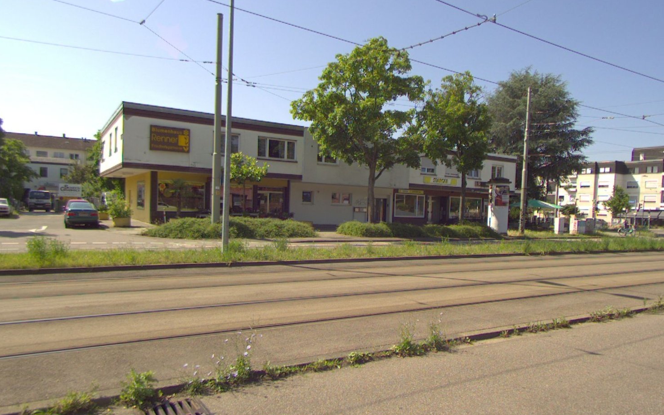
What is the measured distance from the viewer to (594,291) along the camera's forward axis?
9.40m

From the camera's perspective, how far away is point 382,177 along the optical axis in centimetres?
3609

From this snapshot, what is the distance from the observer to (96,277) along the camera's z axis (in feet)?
28.1

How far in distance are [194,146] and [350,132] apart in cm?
988

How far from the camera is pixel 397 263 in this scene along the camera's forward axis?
12.6 m

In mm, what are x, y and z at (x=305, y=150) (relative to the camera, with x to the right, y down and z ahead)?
(-1913, -3915, 32151)

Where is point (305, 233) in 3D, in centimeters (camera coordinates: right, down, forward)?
(-141, 132, 2343)

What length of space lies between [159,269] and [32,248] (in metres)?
2.62

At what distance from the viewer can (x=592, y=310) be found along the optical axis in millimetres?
7369

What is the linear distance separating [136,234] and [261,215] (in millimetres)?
8925

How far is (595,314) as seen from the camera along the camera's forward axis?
24.6ft

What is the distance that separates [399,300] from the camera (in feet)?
25.4

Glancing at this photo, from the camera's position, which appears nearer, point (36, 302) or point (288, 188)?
point (36, 302)

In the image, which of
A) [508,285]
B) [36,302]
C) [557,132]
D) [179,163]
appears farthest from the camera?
[557,132]

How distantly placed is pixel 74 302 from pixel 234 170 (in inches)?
794

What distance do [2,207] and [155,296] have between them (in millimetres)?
33578

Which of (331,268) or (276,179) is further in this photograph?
(276,179)

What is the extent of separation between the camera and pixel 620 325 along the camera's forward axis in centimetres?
681

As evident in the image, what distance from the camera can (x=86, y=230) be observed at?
2067 centimetres

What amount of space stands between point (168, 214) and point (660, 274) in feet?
73.6

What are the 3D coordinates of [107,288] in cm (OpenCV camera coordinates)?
(-392, 136, 759)

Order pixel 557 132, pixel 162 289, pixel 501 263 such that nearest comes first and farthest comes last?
pixel 162 289 → pixel 501 263 → pixel 557 132

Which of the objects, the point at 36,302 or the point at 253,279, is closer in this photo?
the point at 36,302
